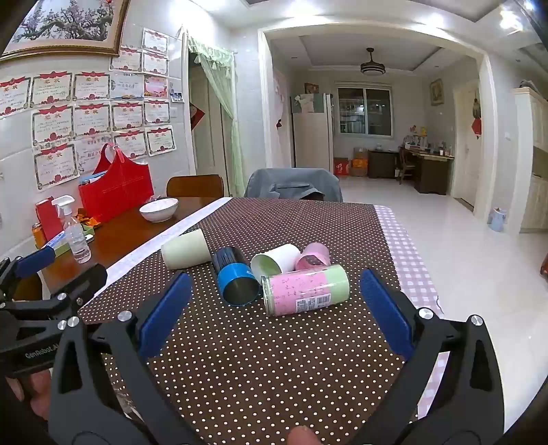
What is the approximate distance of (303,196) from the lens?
1028 mm

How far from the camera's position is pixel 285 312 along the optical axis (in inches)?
11.36

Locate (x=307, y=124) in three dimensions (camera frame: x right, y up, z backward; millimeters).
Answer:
(598, 1606, -3625)

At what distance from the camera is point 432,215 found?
224.6 cm

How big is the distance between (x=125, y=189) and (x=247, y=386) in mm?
1035

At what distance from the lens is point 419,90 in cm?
344.8

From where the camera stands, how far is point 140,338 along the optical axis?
0.199 feet

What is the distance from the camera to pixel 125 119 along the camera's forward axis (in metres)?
0.970

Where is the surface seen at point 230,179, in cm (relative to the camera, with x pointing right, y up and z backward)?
(-56.2, 41.3, -260.6)

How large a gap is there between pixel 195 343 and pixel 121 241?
1.718ft

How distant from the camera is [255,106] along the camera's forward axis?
2285 millimetres

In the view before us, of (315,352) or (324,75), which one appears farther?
(324,75)

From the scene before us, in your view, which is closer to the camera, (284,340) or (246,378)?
(246,378)

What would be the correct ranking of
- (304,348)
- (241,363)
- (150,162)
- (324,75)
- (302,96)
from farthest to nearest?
1. (324,75)
2. (302,96)
3. (150,162)
4. (304,348)
5. (241,363)

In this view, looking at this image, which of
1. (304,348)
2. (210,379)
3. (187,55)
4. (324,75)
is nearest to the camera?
(210,379)

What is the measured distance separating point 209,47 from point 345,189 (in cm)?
302.3

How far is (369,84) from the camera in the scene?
12.845 ft

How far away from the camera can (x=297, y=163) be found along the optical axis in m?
3.969

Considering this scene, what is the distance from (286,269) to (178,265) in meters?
0.238

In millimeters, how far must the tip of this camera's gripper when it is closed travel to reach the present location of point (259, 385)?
188

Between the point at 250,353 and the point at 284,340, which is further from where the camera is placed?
the point at 284,340

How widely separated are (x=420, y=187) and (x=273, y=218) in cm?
357.2

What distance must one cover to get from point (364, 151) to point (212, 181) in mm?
4303

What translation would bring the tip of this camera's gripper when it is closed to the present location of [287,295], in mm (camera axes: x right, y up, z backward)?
(17, -82, -156)

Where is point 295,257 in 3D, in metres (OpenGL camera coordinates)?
(0.038, -0.086, -0.394)

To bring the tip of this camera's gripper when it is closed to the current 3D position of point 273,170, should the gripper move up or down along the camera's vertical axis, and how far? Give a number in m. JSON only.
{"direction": "up", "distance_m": 0.259}

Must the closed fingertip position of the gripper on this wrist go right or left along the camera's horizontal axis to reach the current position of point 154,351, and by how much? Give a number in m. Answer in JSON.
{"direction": "left", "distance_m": 0.054}
